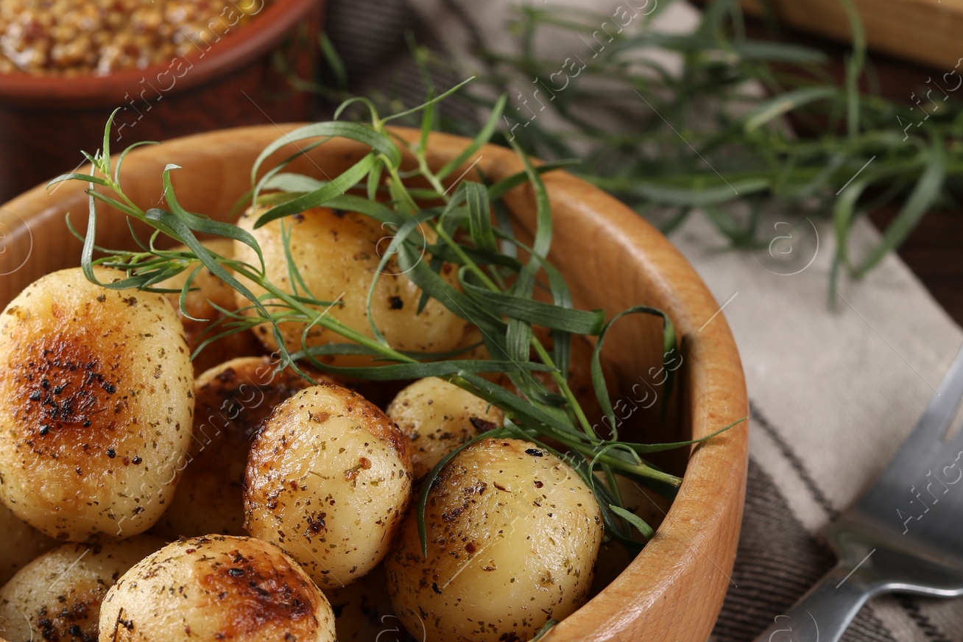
* **3D dist the spot at pixel (x=381, y=468) to the green herb bunch @ (x=419, y=249):** 4.3 centimeters
* **the green herb bunch @ (x=419, y=249) distance to camera:** 39.9 centimeters
* **the spot at pixel (x=50, y=331) depth (from camera):** 37.6 centimeters
